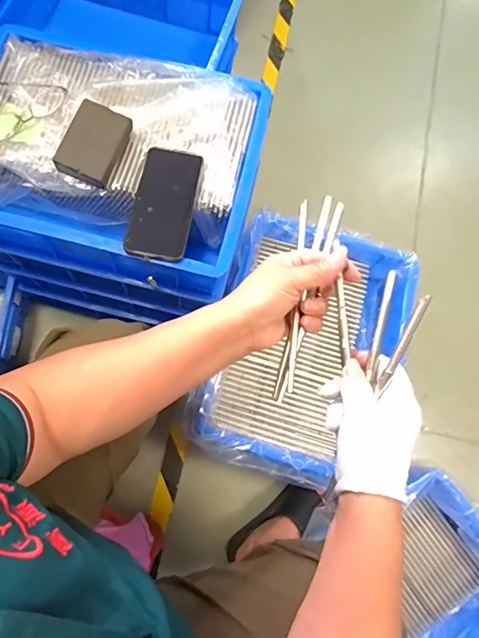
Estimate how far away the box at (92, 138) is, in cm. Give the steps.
Edge pixels: (110, 109), (76, 179)
Physical span: about 10.4 cm
Span in pixels = sqrt((110 - 76)^2 + (179 - 109)^2) = 78 px
Focal length: about 420 px
Depth = focal length * physical span / span in pixels = 420 * 10.4 / 78 = 56.0 cm
